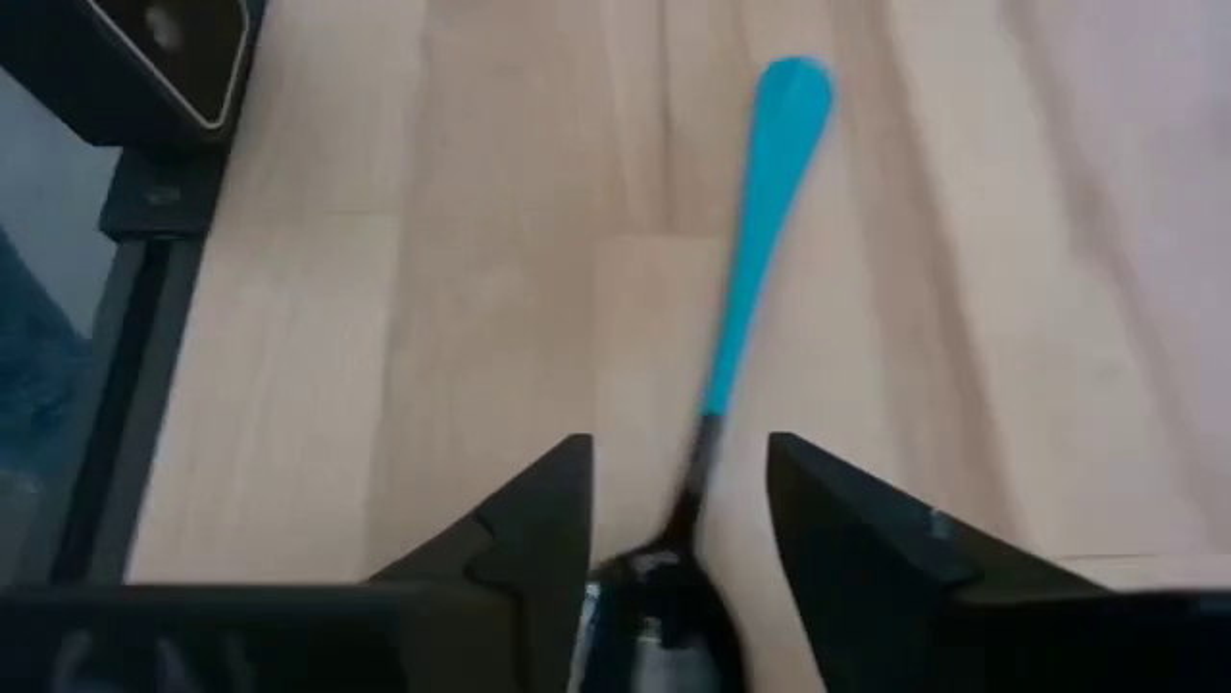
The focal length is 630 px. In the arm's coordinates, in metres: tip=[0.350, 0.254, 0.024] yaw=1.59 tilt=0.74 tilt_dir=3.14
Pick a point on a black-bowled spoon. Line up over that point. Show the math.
Black-bowled spoon: pixel (660, 641)
Going straight down, the gripper lands at: (665, 480)
Error right in the picture ≈ -0.003 m
Error up in the picture ≈ -0.031 m
Picture right, in the arm's axes = (cos(yaw), sin(yaw)) = (cos(1.59), sin(1.59)) = (-0.019, 1.000)
Picture up, in the arm's axes = (-sin(yaw), cos(yaw)) = (-1.000, -0.019)
Move = error right * picture right + error up * picture up = -0.003 * (-0.019, 1.000) + (-0.031) * (-1.000, -0.019) = (0.031, -0.002) m
Goal = tip + move = (0.350, 0.254) + (0.031, -0.002) = (0.381, 0.252) m
Length of the move = sqrt(0.031^2 + (-0.002)^2) = 0.031 m
Lined up already (within 0.02 m)? 0.031 >= 0.02, so no
